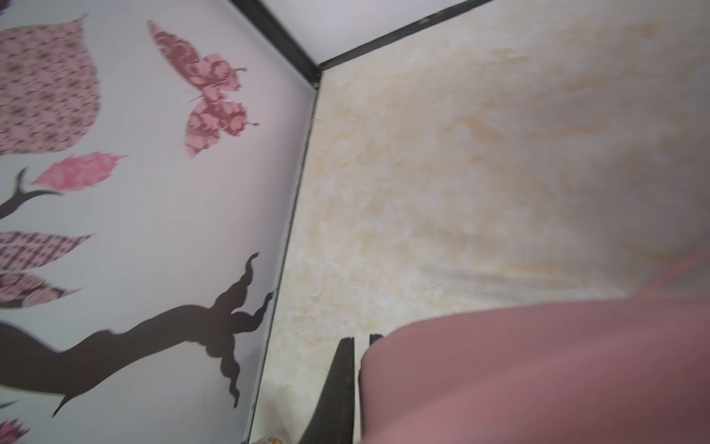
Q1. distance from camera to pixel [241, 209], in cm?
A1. around 45.6 cm

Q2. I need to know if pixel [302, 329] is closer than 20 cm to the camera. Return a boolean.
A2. false

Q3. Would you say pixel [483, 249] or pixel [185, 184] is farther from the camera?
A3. pixel [185, 184]

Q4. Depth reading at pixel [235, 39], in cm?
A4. around 44.6 cm

